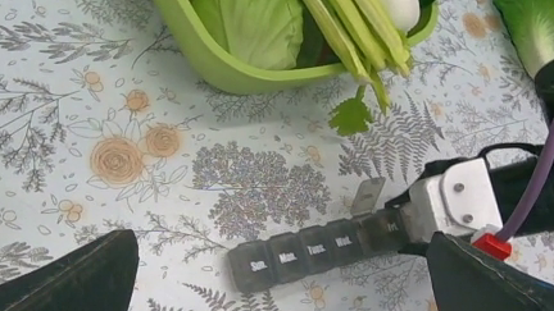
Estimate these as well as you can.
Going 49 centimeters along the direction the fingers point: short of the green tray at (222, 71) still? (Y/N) N.
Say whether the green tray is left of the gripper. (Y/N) Y.
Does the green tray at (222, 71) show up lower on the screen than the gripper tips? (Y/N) N.
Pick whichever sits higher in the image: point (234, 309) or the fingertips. The fingertips.
